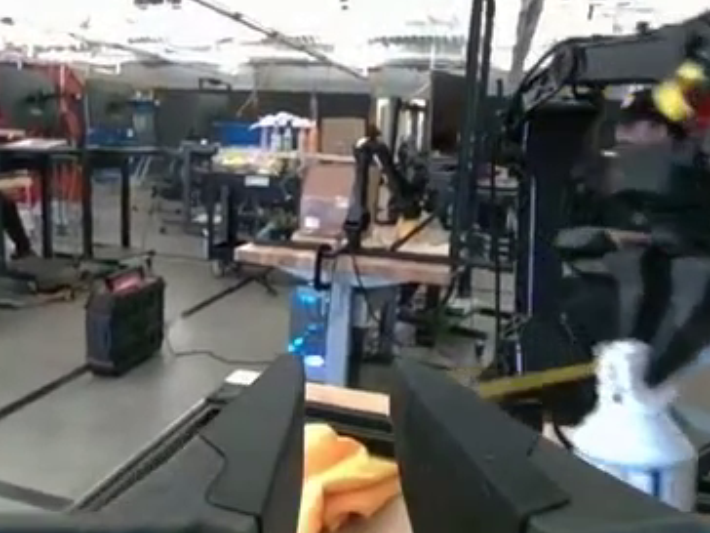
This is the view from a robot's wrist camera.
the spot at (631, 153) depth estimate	0.42 metres
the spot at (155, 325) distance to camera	3.11 metres
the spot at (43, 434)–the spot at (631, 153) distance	2.39 metres
